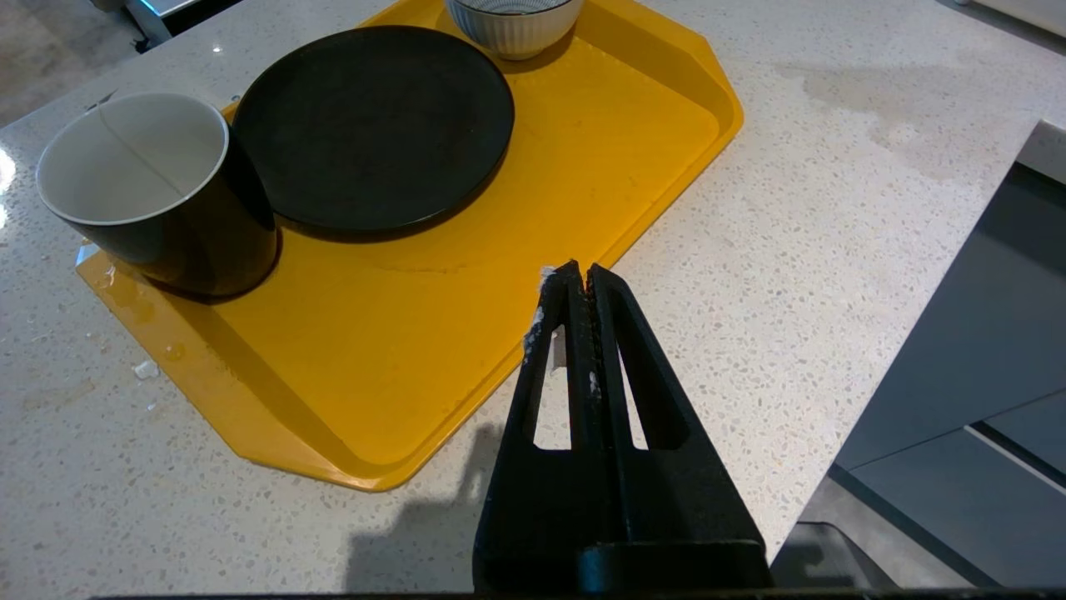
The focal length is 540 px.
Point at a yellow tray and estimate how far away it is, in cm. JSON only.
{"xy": [335, 367], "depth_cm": 32.5}
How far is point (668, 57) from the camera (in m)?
0.431
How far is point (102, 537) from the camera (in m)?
0.280
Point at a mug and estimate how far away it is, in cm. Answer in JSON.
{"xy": [150, 184], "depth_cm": 31.1}
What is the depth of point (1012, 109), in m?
0.436
